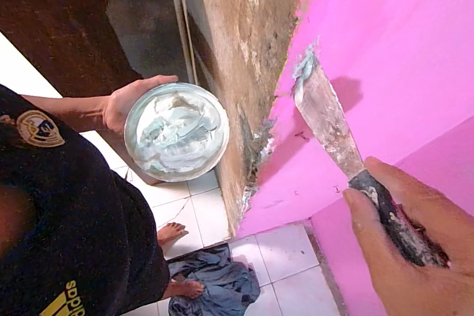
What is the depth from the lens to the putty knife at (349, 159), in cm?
17.9
